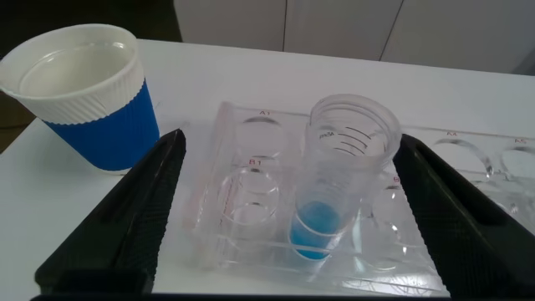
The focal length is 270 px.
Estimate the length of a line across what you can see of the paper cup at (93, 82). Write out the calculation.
True size ≈ 7.7 cm
Opposite edges: (54, 131), (132, 35)
Apparent size = √((132 - 54)² + (131 - 35)²) = 124 px
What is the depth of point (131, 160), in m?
0.206
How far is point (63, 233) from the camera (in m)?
0.188
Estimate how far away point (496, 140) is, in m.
0.239
